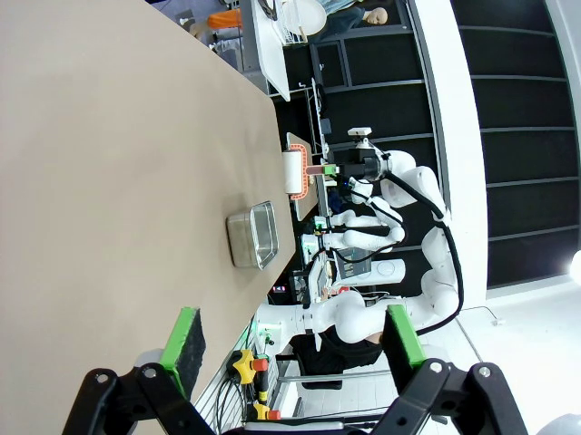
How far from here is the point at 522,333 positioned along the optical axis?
9.388ft

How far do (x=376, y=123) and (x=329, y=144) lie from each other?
622 mm

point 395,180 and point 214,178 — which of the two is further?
point 395,180

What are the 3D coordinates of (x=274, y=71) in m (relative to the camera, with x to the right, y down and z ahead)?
(-0.064, -0.650, 1.307)

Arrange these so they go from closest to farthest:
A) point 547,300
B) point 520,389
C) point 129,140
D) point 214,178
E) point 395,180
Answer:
1. point 129,140
2. point 214,178
3. point 395,180
4. point 520,389
5. point 547,300

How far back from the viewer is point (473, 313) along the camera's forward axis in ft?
11.47

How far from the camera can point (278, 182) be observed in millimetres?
1098

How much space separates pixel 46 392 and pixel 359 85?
4.04m

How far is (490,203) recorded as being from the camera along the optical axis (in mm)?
3538

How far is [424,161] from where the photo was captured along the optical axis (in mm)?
3711

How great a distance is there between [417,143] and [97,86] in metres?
3.91

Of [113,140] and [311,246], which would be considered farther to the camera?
[311,246]

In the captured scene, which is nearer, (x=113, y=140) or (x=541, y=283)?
(x=113, y=140)

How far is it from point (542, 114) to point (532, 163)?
2.248ft

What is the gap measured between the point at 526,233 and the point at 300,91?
11.135 feet

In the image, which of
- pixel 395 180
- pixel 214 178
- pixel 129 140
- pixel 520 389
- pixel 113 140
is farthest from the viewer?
pixel 520 389

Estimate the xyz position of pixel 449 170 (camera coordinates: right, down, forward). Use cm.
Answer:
(190.3, -62.0, 356.9)

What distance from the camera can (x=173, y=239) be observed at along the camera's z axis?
0.43 m

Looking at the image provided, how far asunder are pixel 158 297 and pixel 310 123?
137.56 inches

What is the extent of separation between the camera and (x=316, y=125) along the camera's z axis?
3674mm

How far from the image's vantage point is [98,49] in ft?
0.95

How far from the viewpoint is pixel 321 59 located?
3.70m

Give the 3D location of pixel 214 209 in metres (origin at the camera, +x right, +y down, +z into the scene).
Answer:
(-0.133, -0.024, 0.577)
